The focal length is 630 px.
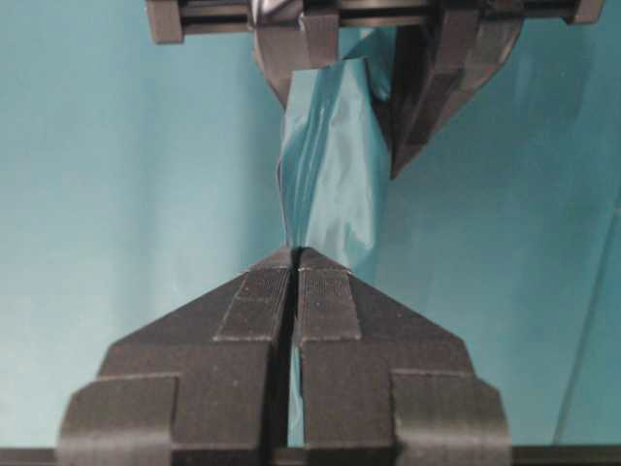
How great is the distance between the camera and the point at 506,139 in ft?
1.03

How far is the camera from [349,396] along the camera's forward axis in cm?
7.9

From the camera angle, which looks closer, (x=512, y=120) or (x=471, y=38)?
(x=471, y=38)

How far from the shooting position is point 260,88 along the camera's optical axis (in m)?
0.30

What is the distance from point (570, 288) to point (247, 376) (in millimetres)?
297

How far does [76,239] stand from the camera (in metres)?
0.33

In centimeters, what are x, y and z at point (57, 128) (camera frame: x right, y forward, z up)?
(-12.3, 31.2, 5.6)

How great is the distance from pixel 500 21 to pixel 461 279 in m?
0.18

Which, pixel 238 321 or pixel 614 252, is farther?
pixel 614 252

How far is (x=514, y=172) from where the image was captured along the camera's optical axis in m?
0.32

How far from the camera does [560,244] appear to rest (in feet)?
1.09

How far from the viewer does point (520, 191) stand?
1.059 feet

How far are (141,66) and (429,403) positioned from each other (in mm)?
264

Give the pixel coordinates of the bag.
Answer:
(330, 165)

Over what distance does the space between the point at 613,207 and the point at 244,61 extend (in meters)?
0.20

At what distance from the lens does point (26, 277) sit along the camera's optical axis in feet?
1.12

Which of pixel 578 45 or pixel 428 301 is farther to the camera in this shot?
pixel 428 301

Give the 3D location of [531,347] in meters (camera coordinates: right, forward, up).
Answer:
(0.127, 0.355, -0.059)
